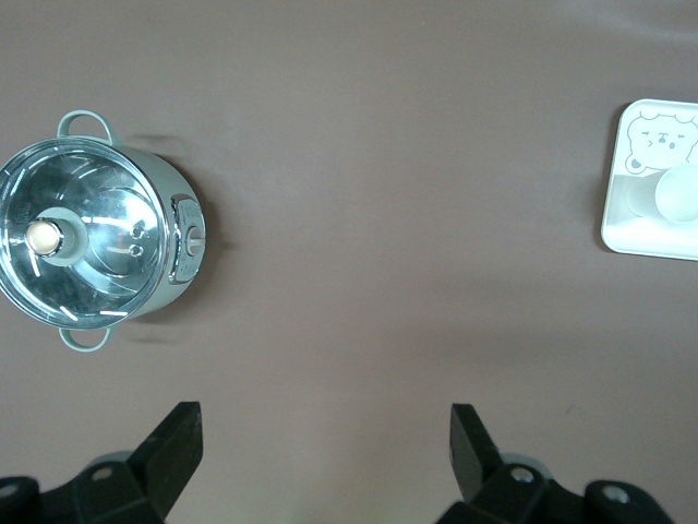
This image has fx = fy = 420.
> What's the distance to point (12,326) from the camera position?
About 26.9 in
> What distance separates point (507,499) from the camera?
About 3.8 in
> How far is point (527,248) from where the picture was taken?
About 25.1 in
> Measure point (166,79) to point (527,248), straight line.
About 23.7 in
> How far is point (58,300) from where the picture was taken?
About 22.0 in
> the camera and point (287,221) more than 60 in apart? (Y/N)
N
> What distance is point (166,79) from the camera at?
About 24.9 in
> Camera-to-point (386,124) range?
About 24.7 in
